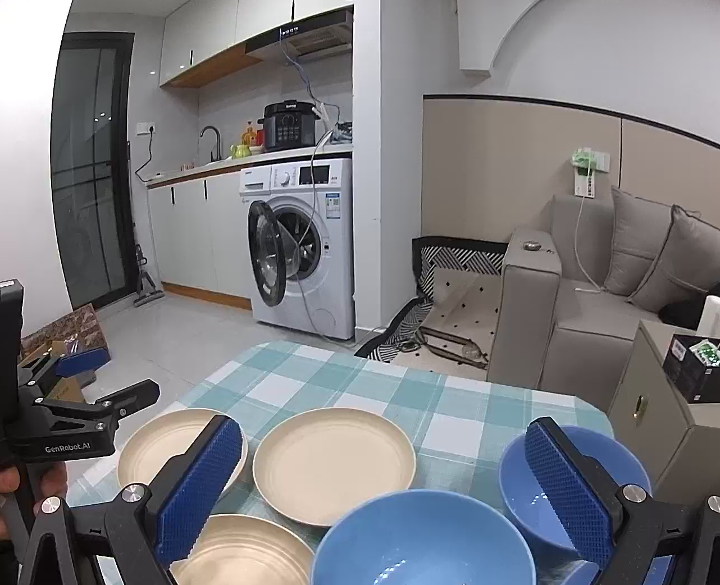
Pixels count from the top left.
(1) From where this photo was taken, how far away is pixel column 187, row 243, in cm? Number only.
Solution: 215.7
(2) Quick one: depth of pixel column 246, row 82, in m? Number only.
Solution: 2.130
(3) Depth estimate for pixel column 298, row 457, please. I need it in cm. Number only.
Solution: 40.7
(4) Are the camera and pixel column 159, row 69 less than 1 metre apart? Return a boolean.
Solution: False
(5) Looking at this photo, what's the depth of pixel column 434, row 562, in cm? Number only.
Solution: 23.8
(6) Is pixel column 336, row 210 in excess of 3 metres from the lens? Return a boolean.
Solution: False
